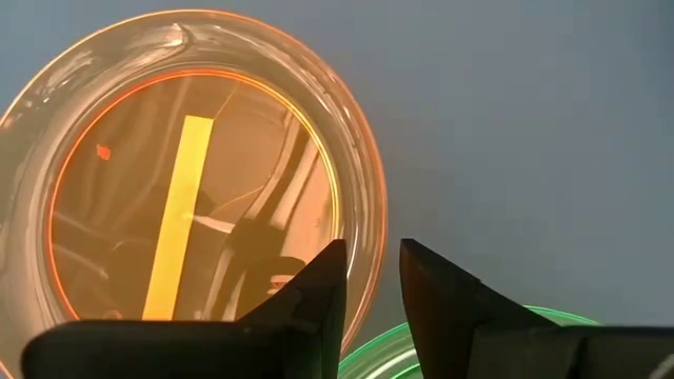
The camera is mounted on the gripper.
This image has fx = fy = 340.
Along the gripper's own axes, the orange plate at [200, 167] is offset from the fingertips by 0.067 m left, 0.018 m up and 0.036 m forward.
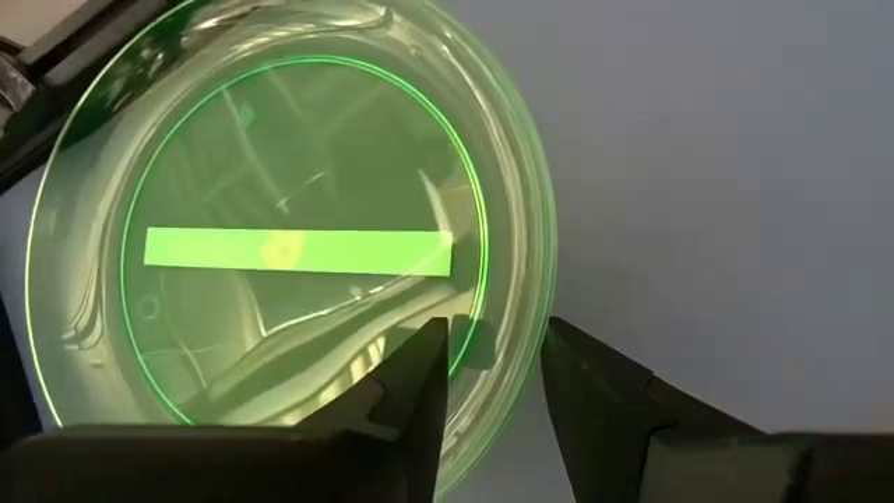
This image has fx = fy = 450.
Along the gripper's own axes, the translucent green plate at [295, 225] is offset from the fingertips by 0.056 m left, 0.018 m up and 0.031 m forward.
